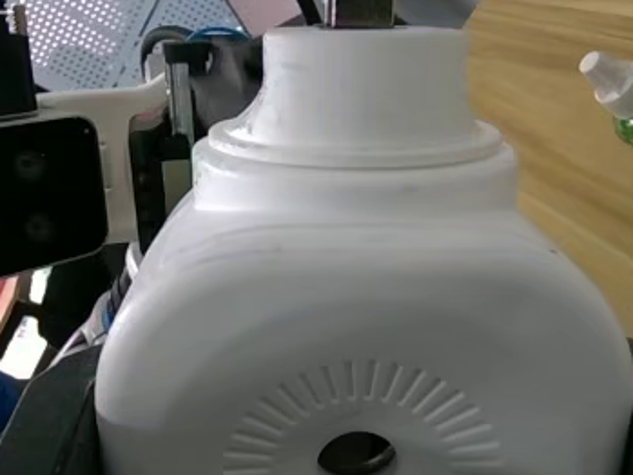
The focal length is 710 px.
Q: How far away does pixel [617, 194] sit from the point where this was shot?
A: approximately 42.8 cm
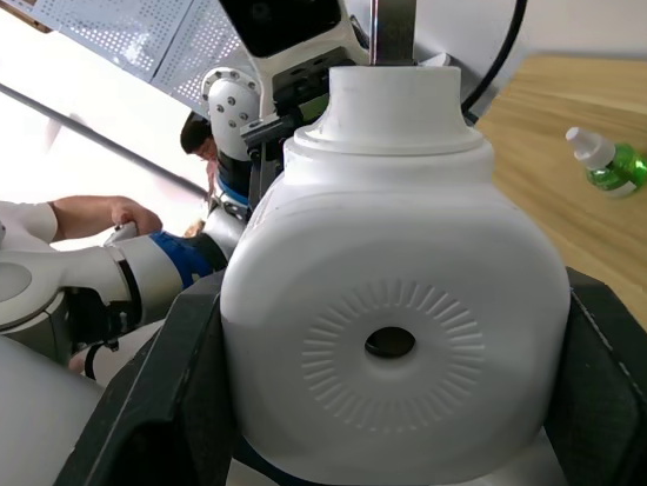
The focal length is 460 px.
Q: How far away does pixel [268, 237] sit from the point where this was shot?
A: approximately 6.9 cm
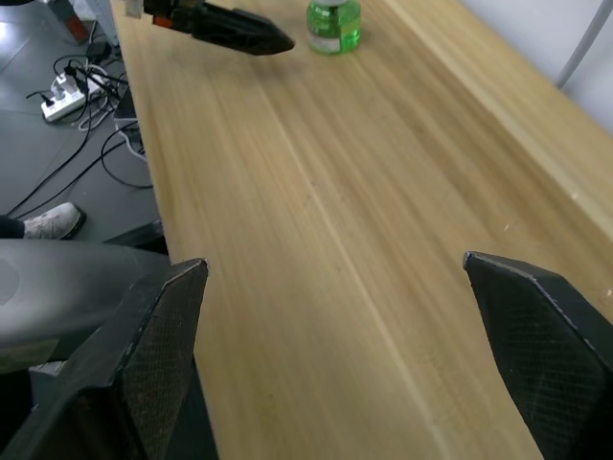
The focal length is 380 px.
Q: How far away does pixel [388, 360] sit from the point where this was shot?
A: approximately 18.3 cm
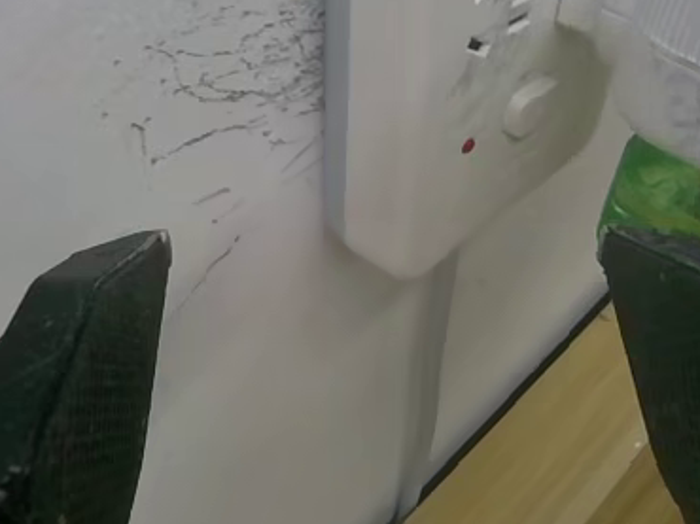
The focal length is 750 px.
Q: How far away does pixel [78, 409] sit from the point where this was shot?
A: approximately 6.9 cm
